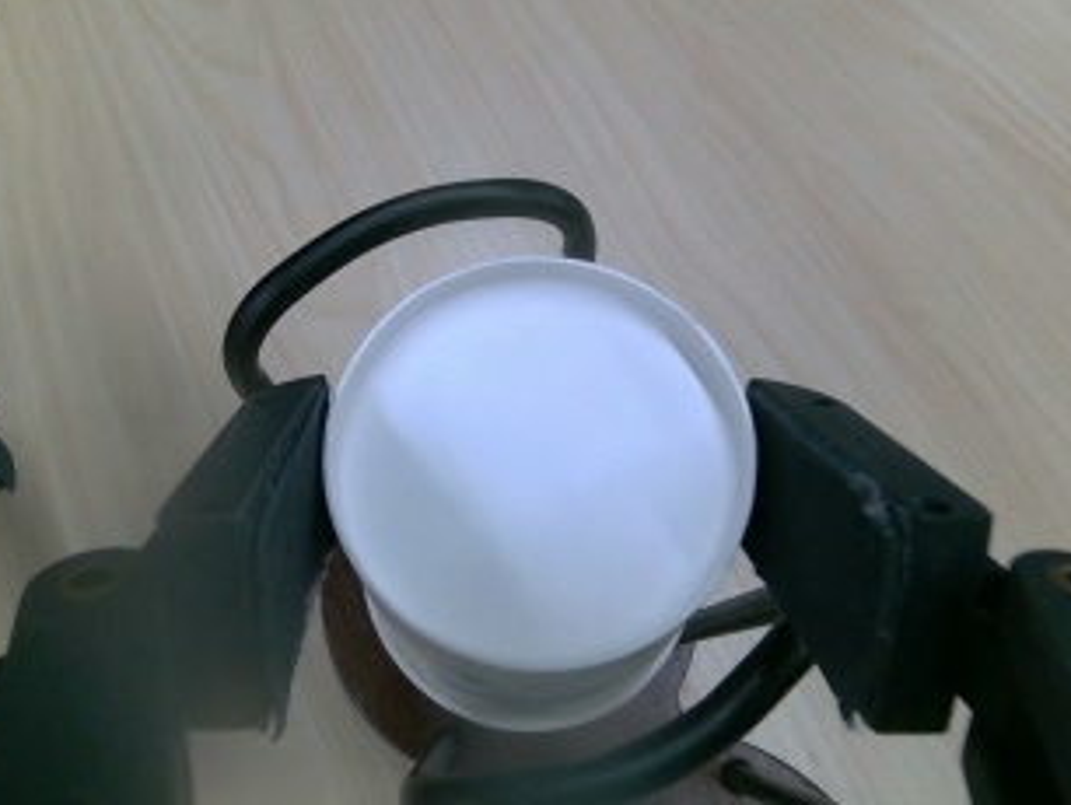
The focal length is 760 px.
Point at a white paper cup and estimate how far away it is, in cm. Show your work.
Position in the image: (544, 453)
Opposite edges: (350, 363), (697, 600)
Size in pixels = √((697 − 350)² + (600 − 363)²) = 420 px
Actual size ≈ 4.5 cm
Depth = focal length × actual size ÷ size in pixels = 760 × 4.5 ÷ 420 = 8.1 cm
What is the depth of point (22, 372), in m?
0.260
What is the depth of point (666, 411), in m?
0.084
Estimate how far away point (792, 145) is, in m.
0.278
